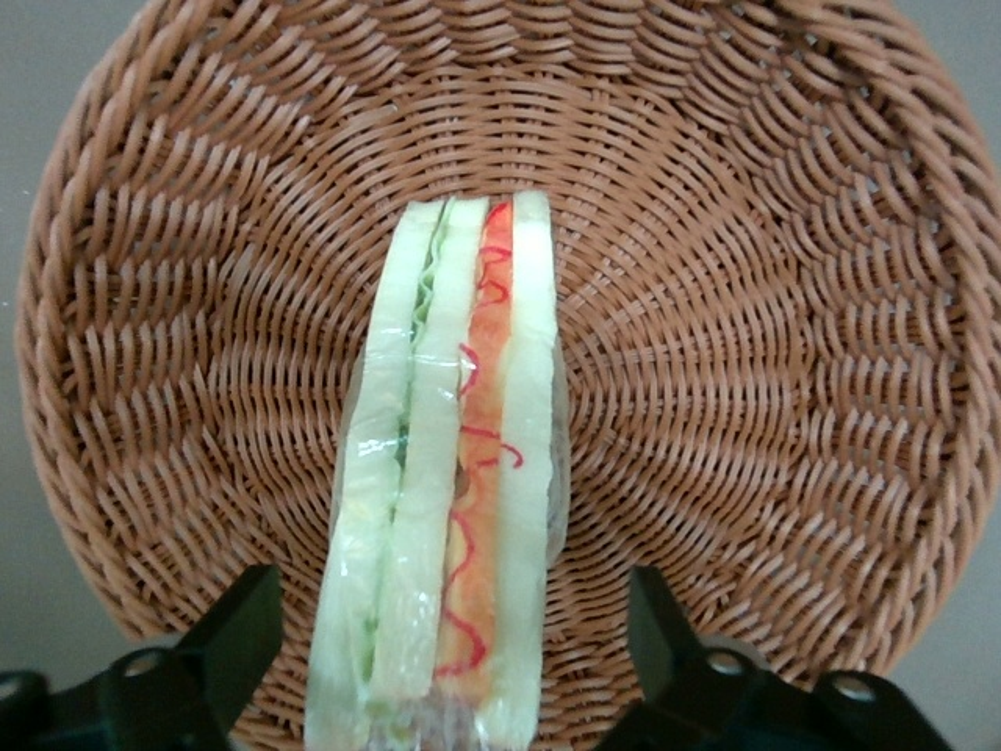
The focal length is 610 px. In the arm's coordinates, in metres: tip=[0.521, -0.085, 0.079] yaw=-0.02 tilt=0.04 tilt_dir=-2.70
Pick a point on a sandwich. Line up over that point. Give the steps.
Sandwich: at (444, 468)
Going straight down, the gripper lands at: (459, 577)
Offset right in the picture ≈ -0.001 m
Offset up in the picture ≈ 0.037 m
Picture right, in the arm's axes = (cos(yaw), sin(yaw)) = (cos(-0.02), sin(-0.02)) = (1.000, -0.020)
Picture up, in the arm's axes = (-sin(yaw), cos(yaw)) = (0.020, 1.000)
Move = offset right · picture right + offset up · picture up = -0.001 · (1.000, -0.020) + 0.037 · (0.020, 1.000) = (0.000, 0.037) m
Goal = tip + move = (0.521, -0.085) + (0.000, 0.037) = (0.521, -0.048) m
Distance to move = √(0.000² + 0.037²) = 0.037 m
Already lined up (within 0.02 m)? 0.037 ≥ 0.02, so no
